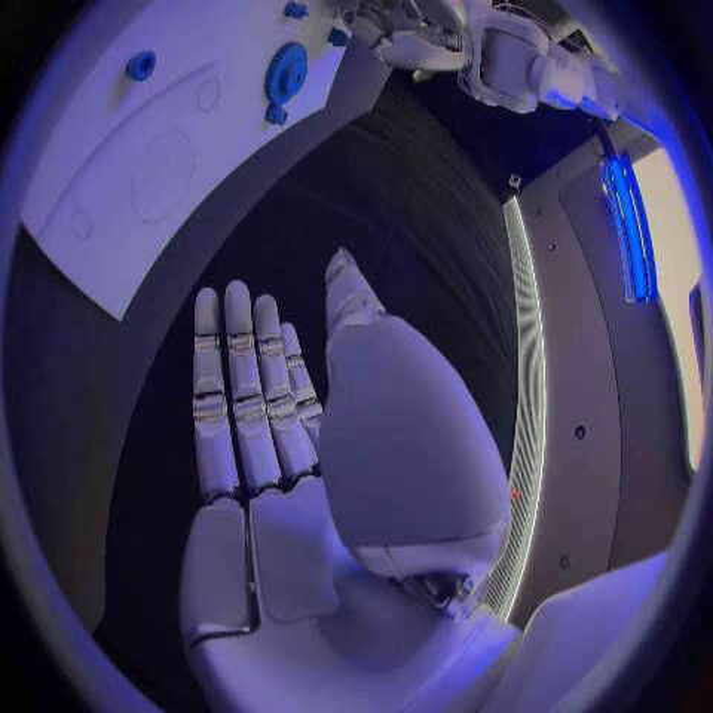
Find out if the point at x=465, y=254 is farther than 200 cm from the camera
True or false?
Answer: False
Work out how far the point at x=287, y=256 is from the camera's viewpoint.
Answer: 64.4 cm
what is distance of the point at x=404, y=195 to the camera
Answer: 99.3 cm
